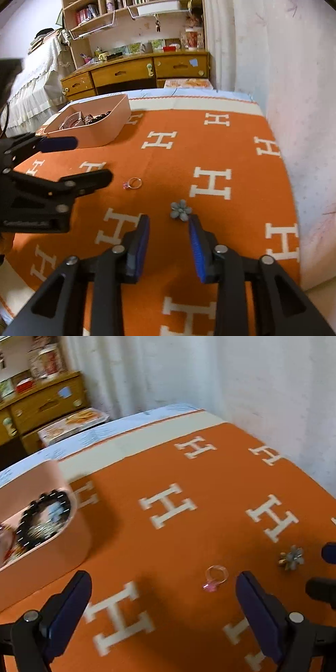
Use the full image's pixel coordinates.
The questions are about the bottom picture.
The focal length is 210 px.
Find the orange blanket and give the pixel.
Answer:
[162, 526]

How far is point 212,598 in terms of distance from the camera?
5.67 inches

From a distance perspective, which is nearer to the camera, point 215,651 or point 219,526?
point 215,651

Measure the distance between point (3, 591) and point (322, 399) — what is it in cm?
39.7

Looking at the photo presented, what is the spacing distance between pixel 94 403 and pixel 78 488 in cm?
75.7

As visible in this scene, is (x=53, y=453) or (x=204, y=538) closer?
(x=204, y=538)

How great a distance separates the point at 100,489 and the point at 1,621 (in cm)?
18.5

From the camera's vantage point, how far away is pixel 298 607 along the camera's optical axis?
129 millimetres

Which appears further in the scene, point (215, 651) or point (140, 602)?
point (140, 602)

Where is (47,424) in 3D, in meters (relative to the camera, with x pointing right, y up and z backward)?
(-0.541, 0.372, -0.784)

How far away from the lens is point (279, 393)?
0.750 feet

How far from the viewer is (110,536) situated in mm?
191

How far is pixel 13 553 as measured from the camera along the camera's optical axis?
166 millimetres

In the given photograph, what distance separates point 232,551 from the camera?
172 millimetres

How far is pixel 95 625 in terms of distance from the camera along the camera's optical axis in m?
0.132

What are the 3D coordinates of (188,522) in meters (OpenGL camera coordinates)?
(0.019, -0.017, -0.197)

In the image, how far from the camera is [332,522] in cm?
18.4

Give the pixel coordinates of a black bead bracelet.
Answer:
[45,515]

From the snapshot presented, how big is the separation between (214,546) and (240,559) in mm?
26
